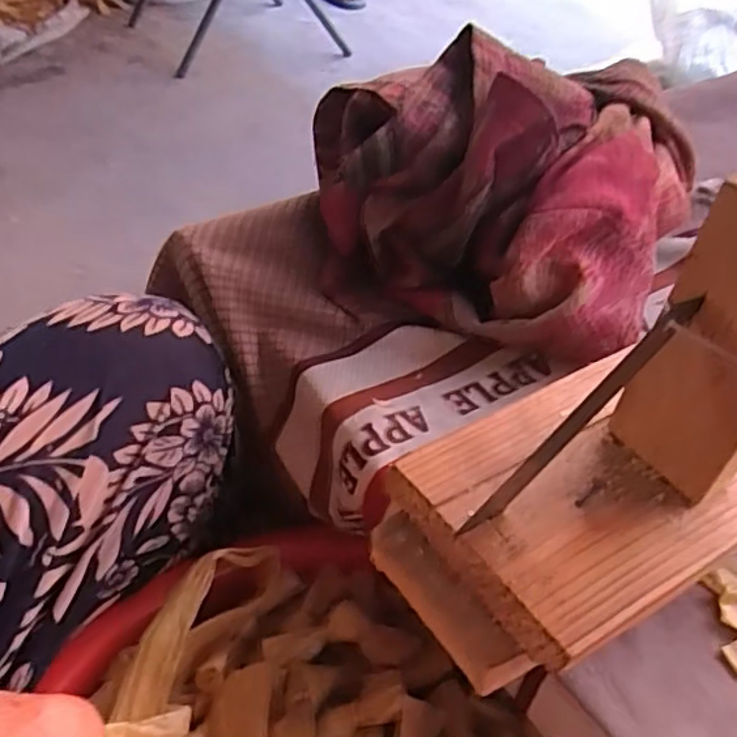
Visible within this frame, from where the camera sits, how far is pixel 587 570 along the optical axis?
0.781 feet

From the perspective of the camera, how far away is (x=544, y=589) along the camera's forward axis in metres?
0.231

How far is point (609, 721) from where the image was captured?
0.804 feet

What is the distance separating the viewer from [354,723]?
329 millimetres

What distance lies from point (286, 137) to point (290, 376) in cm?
99.4

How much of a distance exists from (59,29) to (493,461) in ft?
5.535

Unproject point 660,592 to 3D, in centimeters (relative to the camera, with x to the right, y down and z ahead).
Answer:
(9.4, 7.2, 23.7)

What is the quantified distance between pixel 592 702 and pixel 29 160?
1219 millimetres

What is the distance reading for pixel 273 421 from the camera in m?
0.366

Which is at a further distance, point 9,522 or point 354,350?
point 354,350

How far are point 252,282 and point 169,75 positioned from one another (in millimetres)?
1279

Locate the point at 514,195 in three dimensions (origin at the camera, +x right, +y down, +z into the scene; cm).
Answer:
(7.1, -8.5, 36.3)

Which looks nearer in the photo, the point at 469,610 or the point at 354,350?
the point at 469,610

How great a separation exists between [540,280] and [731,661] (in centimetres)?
17.1

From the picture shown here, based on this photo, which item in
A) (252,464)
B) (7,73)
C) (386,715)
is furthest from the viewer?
(7,73)

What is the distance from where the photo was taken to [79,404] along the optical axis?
0.293 meters

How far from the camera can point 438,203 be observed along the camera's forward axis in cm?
35.7

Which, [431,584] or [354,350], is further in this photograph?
[354,350]

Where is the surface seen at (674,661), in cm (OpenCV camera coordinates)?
(10.8, 10.4, 26.2)

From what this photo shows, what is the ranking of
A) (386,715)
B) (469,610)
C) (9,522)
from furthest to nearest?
(386,715)
(9,522)
(469,610)

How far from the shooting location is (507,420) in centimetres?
27.8

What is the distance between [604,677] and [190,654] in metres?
0.190

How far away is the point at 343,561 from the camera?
39.3 cm
